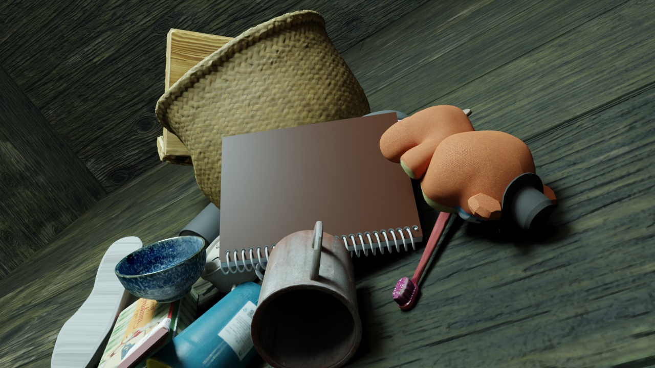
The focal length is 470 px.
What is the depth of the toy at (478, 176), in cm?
43.8
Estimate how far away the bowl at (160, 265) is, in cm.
60.7
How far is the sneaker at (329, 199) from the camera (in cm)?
56.1
